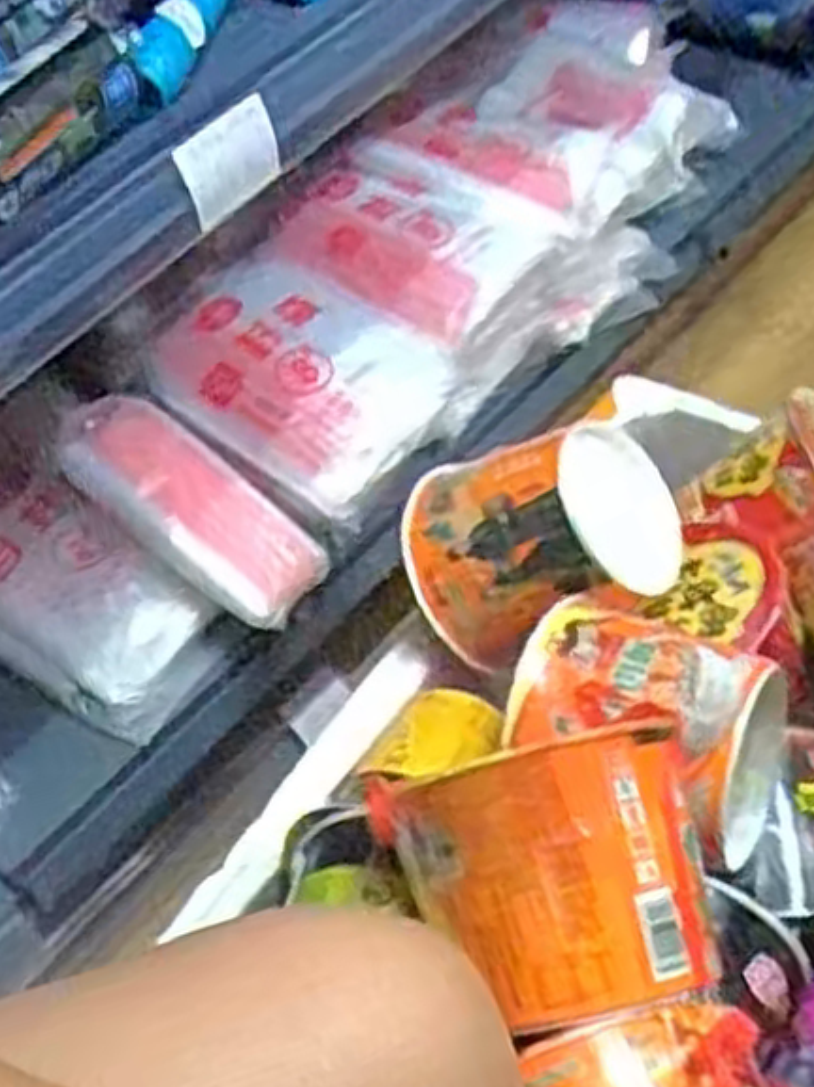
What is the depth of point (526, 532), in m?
0.70
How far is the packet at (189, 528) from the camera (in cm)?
90.4
